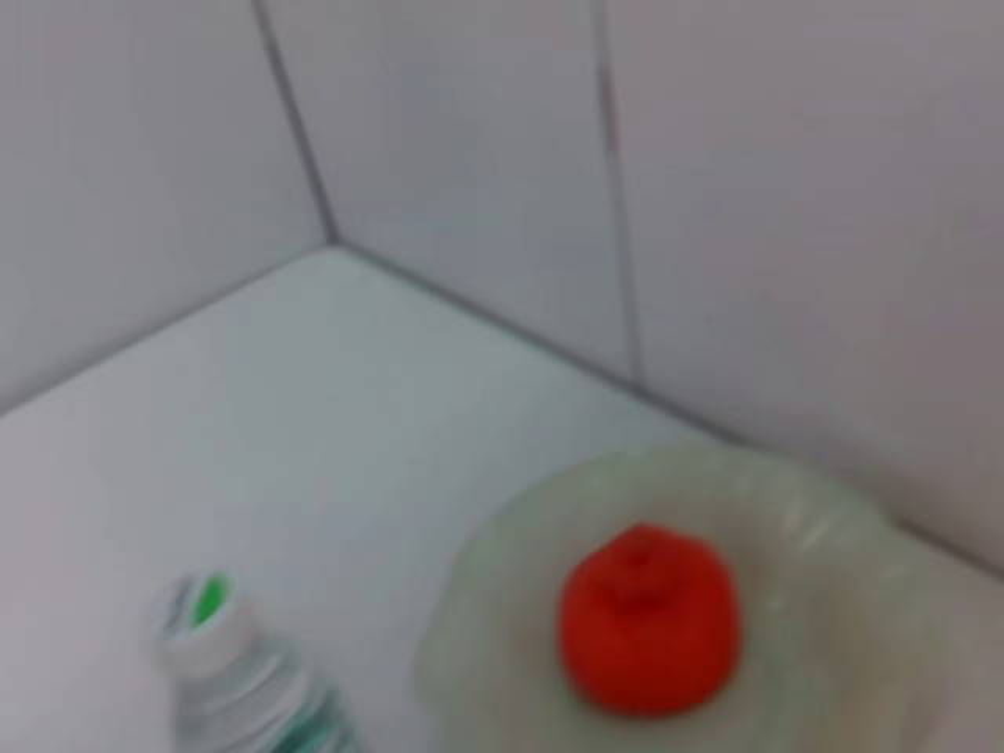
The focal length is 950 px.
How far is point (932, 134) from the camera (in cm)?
36.7
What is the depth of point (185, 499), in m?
0.64
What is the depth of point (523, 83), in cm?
54.4
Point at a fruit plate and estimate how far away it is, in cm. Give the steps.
Pixel: (838, 675)
Opposite edges: (443, 598), (926, 598)
Apparent size = 926 - 443 = 483 px
Real size: about 21.9 cm
Distance = focal length * real size / apparent size = 950 * 21.9 / 483 = 43.1 cm
